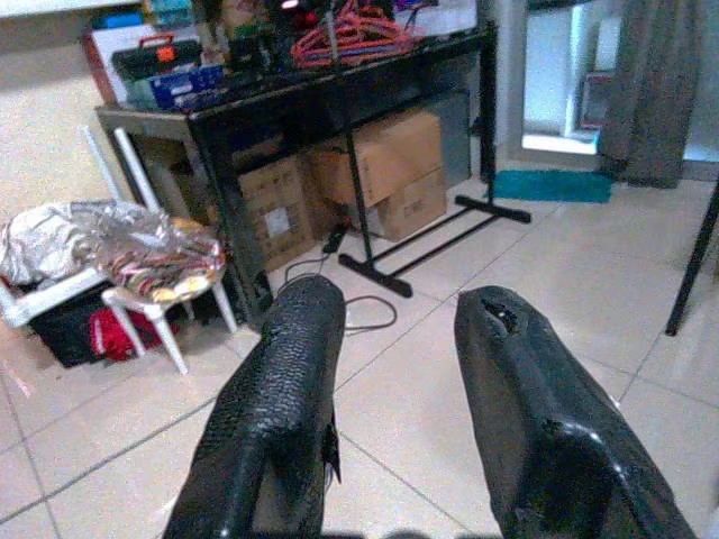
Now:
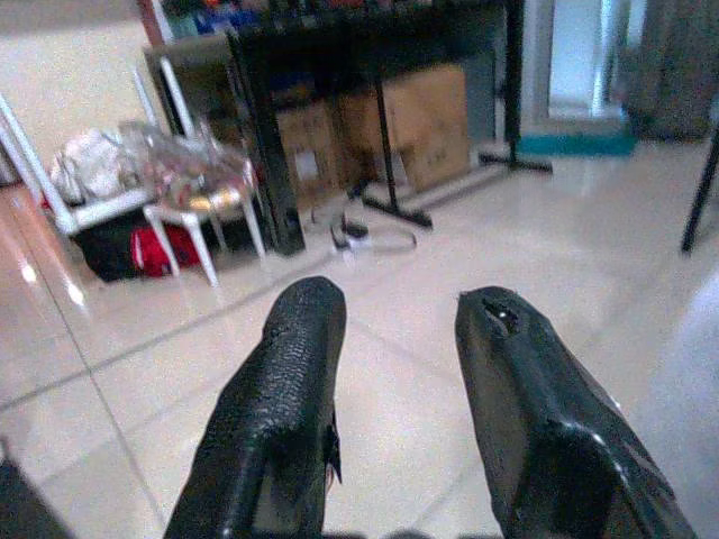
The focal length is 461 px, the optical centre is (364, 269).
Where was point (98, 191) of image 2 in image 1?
[50, 271]
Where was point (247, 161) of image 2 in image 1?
[214, 242]
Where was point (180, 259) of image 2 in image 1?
[145, 341]
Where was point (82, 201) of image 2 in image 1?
[33, 283]
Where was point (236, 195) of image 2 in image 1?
[203, 282]
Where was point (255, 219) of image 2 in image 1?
[225, 294]
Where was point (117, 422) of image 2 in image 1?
out of view
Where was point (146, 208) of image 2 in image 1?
[106, 293]
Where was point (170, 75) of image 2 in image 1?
[126, 145]
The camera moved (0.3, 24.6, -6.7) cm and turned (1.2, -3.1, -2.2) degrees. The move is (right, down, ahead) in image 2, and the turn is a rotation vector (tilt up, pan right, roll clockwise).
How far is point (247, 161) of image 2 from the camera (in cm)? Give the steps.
In image 1: (214, 242)
Lens distortion: small
With the camera's turn undone = (214, 242) rotated by (-1.2, 3.1, 2.2) degrees = (242, 247)
Disparity in y = 247 - 161 = 86 px
Pixels from centre = 247 - 269 = -22 px
Depth = (focal length * move down - pixels from centre * move ahead) / disparity = (461 * 24.6 - (-22) * (-6.7)) / 86 = (11340.6 - 147.4) / 86 = 11193.2 / 86 = 130.2 cm
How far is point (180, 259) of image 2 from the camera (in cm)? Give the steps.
In image 1: (145, 341)
Lens distortion: small
With the camera's turn undone = (145, 341) rotated by (-1.2, 3.1, 2.2) degrees = (171, 341)
Disparity in y = 341 - 259 = 82 px
Pixels from centre = 341 - 269 = 72 px
Depth = (focal length * move down - pixels from centre * move ahead) / disparity = (461 * 24.6 - 72 * (-6.7)) / 82 = (11340.6 - (-482.4)) / 82 = 11823 / 82 = 144.2 cm
